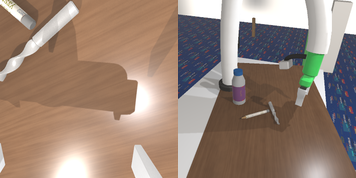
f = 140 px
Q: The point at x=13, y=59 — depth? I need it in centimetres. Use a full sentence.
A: Looking through the camera, the point at x=13, y=59 is about 13.6 centimetres away.
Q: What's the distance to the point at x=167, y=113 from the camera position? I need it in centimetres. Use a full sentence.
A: The camera sees the point at x=167, y=113 at a depth of 14.0 centimetres.
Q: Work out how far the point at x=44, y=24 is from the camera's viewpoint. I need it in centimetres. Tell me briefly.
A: The point at x=44, y=24 sits 13.3 centimetres from the camera.
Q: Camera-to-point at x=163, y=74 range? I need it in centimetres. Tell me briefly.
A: The depth of the point at x=163, y=74 is 13.2 centimetres.
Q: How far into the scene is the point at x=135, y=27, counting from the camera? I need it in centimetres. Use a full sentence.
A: The range from the camera to the point at x=135, y=27 is 12.5 centimetres.
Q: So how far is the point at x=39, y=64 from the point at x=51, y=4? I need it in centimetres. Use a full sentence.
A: Measured point to point, the point at x=39, y=64 and the point at x=51, y=4 are 5.7 centimetres apart.
